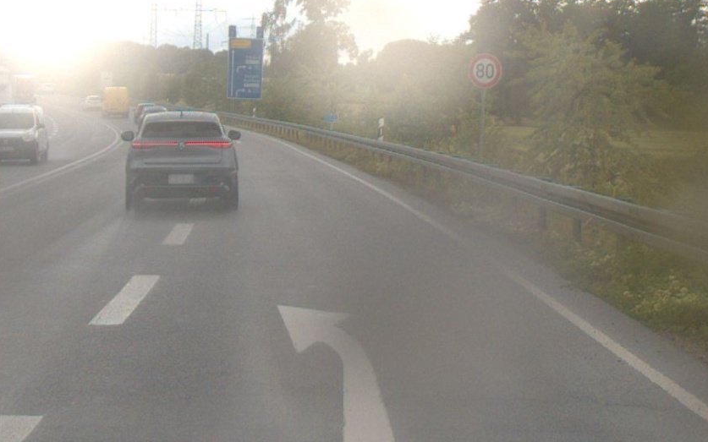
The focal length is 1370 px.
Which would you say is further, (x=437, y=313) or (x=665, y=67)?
(x=665, y=67)

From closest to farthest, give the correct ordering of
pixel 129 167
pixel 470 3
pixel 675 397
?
pixel 675 397
pixel 129 167
pixel 470 3

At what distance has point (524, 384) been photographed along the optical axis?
7.84 metres

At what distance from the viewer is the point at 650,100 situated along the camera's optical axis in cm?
4504

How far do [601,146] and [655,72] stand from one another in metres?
3.40

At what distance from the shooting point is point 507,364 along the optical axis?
27.6 ft

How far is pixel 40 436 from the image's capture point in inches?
257

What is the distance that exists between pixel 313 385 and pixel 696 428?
2.13 meters

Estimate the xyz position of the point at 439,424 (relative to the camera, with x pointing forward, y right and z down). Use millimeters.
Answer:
(6814, 418, 949)

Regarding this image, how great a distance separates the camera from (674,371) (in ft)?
27.5

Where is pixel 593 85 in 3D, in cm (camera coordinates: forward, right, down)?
(4310, 753, -406)

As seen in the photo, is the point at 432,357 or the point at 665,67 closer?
the point at 432,357

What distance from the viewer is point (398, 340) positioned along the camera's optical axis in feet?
30.4

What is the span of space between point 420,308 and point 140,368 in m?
3.16

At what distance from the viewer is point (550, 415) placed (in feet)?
23.2

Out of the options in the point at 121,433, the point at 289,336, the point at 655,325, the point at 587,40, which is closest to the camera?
the point at 121,433

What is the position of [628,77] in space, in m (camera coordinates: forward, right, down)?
(43.41, 8.71, -4.35)

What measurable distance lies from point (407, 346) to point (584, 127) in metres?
34.6

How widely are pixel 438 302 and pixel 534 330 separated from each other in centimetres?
163

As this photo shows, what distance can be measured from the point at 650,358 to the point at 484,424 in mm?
2144

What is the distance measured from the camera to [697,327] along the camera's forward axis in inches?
394

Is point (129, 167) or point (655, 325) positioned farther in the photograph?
point (129, 167)

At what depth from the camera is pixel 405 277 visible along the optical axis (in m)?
12.9
